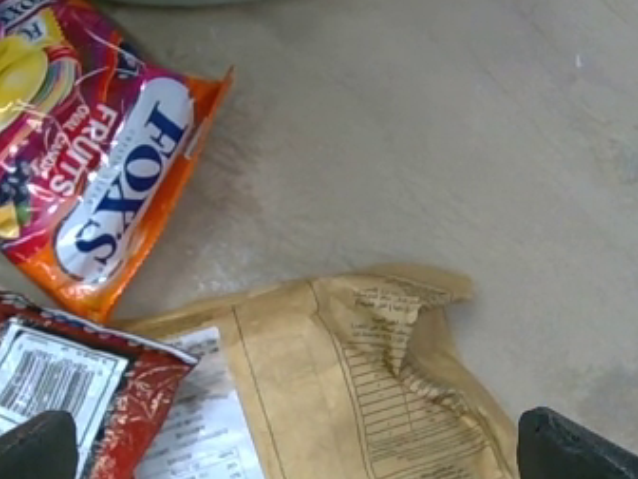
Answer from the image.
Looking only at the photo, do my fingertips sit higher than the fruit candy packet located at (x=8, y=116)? no
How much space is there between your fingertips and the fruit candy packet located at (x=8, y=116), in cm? 24.1 cm
